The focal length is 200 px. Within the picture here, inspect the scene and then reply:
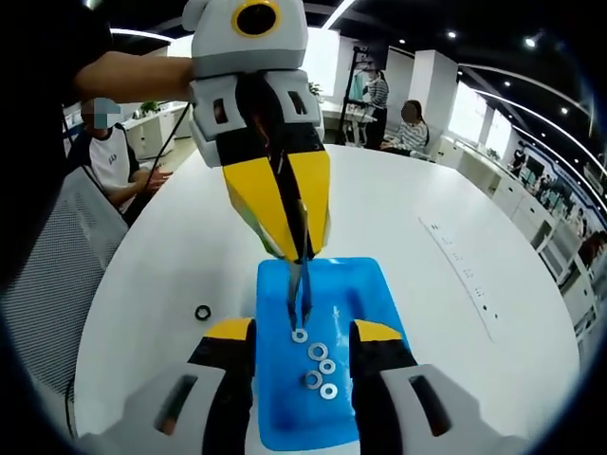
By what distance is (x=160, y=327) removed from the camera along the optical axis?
16.0 centimetres

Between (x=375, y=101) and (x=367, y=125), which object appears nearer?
(x=375, y=101)

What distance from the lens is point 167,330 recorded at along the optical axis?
160 millimetres

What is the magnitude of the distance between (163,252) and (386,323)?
0.981ft

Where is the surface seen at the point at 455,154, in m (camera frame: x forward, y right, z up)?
(2.173, 2.232, 1.151)

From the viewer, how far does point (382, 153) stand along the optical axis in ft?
2.362

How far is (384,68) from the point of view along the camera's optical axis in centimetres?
116.7

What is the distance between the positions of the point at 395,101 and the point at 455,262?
442.6cm

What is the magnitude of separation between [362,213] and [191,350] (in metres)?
0.342

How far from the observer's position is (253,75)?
0.338 ft

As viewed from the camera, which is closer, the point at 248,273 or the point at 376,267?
the point at 376,267

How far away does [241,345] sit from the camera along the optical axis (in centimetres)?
7.6

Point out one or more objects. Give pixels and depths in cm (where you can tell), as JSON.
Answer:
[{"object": "washer", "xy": [300, 336], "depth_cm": 18.1}, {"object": "tweezers", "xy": [305, 292]}, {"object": "blue container", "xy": [365, 284], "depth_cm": 20.9}]

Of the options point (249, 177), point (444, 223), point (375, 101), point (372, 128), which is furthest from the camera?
point (372, 128)

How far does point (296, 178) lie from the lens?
0.086 metres

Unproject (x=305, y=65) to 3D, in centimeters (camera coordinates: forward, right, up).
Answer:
(290.9, 2.5, 322.8)

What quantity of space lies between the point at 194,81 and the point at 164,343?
23.7 cm

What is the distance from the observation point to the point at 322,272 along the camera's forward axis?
0.203 metres
